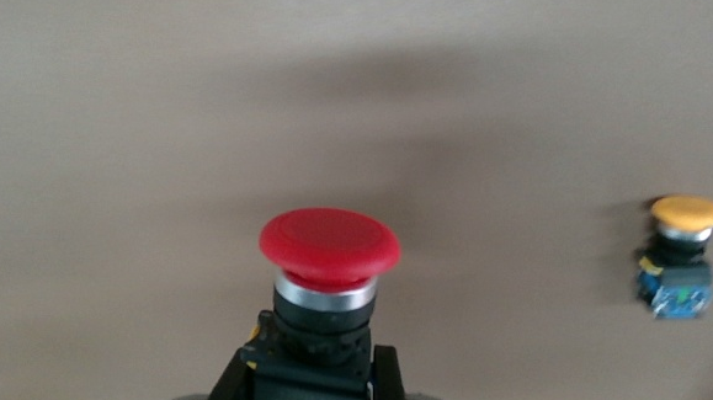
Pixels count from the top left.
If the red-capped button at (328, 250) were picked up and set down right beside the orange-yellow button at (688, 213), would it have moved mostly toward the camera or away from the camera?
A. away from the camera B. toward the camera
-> A
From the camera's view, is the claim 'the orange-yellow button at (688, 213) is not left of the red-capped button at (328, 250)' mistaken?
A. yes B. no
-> B
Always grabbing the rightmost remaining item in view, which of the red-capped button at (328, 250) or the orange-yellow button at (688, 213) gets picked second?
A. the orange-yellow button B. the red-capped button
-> B
